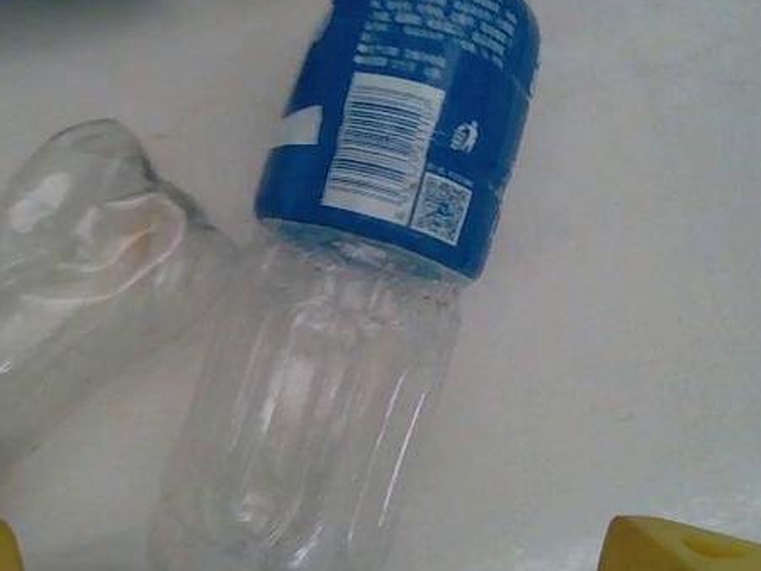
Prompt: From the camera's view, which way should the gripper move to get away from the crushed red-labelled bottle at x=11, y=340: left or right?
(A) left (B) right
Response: B

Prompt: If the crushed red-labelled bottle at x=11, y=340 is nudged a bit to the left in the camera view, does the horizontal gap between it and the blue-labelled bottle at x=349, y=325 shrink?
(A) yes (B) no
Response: B

